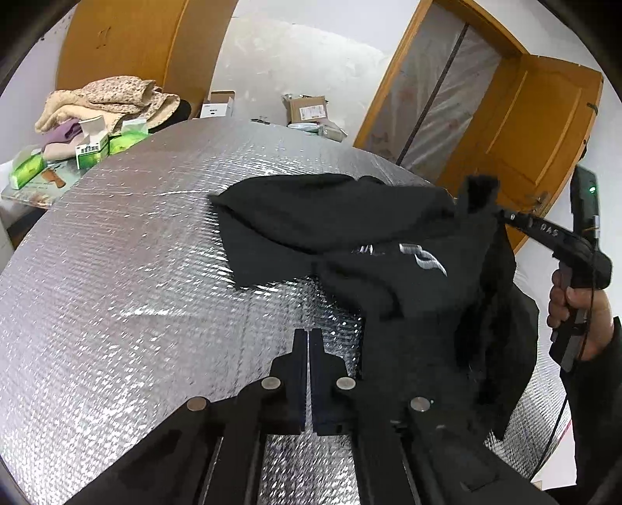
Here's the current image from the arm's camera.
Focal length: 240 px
**Checking: how far is the spot at x=150, y=401 from the foil-covered table seen at x=136, y=272 in metres? Just the number.**
0.09

**Checking: how far is the spot at x=334, y=406 from the spot at x=283, y=253 in metres? Just the number.**
0.14

**Checking: how far is the spot at x=339, y=145 from the spot at x=274, y=119 in metres? Just the number.**
0.94

